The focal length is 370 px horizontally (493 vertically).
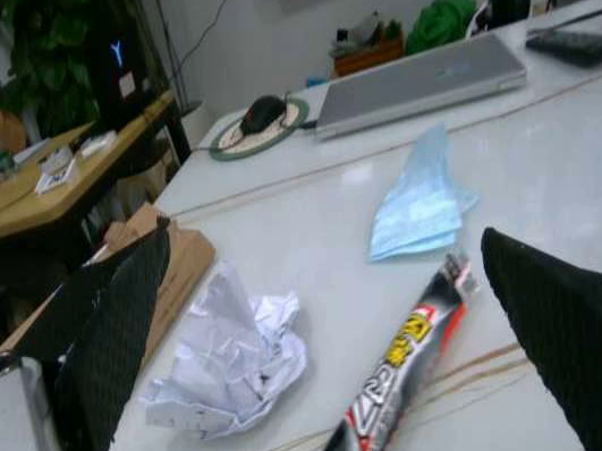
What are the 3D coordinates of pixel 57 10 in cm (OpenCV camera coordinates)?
(-140.0, -92.5, 205.1)

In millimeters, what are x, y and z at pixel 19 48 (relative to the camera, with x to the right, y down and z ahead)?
(-1613, -763, 2038)

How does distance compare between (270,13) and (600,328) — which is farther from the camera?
(270,13)

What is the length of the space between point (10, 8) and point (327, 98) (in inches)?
83.72

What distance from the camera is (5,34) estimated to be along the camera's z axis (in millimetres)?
2078

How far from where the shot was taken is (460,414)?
24.0 cm

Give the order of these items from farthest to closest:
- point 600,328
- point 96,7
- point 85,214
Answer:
point 96,7, point 85,214, point 600,328

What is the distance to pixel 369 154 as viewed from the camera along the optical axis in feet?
1.762

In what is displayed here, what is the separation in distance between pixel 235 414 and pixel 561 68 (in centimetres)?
56.6

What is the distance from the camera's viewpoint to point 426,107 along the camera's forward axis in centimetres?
56.3

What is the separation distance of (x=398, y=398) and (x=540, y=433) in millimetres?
81

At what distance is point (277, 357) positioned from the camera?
30.5 centimetres

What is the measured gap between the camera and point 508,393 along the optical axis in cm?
24.0

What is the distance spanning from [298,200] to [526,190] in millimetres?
263

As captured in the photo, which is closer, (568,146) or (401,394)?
(401,394)

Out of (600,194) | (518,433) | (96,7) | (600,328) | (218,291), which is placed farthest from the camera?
(96,7)

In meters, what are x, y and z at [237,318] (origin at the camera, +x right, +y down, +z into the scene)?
(-0.049, 0.054, 0.283)

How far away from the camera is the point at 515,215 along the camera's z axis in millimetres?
355

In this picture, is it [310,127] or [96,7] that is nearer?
[310,127]

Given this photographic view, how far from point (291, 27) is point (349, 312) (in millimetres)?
2264

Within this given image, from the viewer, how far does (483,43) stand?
2.182 feet

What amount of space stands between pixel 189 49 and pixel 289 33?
2.363ft

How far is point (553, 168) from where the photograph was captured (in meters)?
0.388
